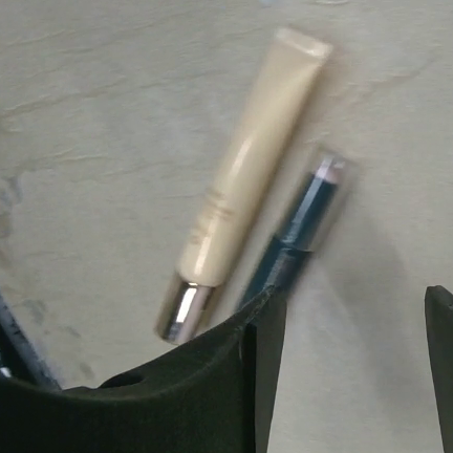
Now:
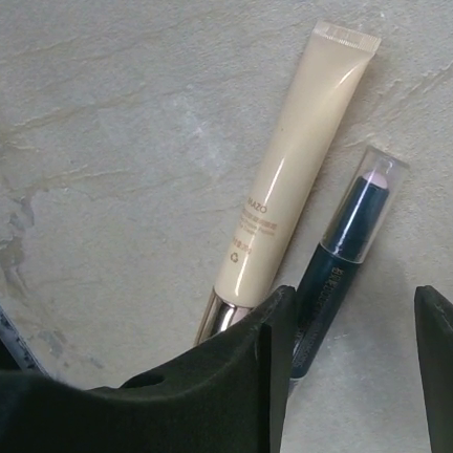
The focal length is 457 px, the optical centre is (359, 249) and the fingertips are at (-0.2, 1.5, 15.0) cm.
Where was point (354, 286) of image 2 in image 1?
[307, 271]
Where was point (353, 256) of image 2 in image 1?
[305, 244]
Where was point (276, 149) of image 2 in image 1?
[236, 143]
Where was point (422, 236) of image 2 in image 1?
[371, 229]
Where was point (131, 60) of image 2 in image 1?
[112, 54]
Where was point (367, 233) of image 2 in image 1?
[316, 224]
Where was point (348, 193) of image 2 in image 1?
[299, 187]
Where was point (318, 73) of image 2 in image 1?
[276, 76]
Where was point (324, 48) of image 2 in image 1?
[283, 52]
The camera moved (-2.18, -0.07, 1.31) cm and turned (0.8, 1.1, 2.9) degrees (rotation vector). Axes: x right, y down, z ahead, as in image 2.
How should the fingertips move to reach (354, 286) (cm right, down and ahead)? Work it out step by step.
Match in image 1: (307, 271)
Lens distortion: small
Corrected for the turn = (307, 271) rotated by (-0.8, -1.1, -2.9) degrees = (299, 280)
Shift in x = 299 − 354 = -55 px
Pixels from centre = 299 − 359 = -60 px
Depth = (focal length × move right − pixels from centre × move ahead) ÷ shift = (457 × (-2.18) − (-60) × 1.31) ÷ (-55) = (-996.26 − (-78.6)) ÷ (-55) = -917.66 ÷ (-55) = 16.7 cm
Right of the camera = (x − centre x) × depth ÷ focal length = (354 − 359) × 16.7 ÷ 457 = -0.2 cm
Down from the camera = (y − centre y) × depth ÷ focal length = (286 − 249) × 16.7 ÷ 457 = 1.4 cm
Offset = (right, down, depth) − fingertips = (-0.2, 1.4, 16.7) − (-0.2, 1.5, 15.0) = (0.0, -0.1, 1.7) cm
Between the fingers? maybe
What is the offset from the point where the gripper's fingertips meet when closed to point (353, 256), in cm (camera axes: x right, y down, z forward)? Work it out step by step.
Match in image 1: (305, 244)
Lens distortion: small
Corrected for the turn = (305, 244) rotated by (-0.8, -1.1, -2.9) degrees = (296, 253)
Shift in x = 296 − 353 = -57 px
Pixels from centre = 296 − 359 = -63 px
Depth = (focal length × move right − pixels from centre × move ahead) ÷ shift = (457 × (-2.18) − (-63) × 1.31) ÷ (-57) = (-996.26 − (-82.53)) ÷ (-57) = -913.73 ÷ (-57) = 16.0 cm
Right of the camera = (x − centre x) × depth ÷ focal length = (353 − 359) × 16.0 ÷ 457 = -0.2 cm
Down from the camera = (y − centre y) × depth ÷ focal length = (256 − 249) × 16.0 ÷ 457 = 0.2 cm
Offset = (right, down, depth) − fingertips = (-0.2, 0.2, 16.0) − (-0.2, 1.5, 15.0) = (0.0, -1.3, 1.0) cm
Between the fingers? no
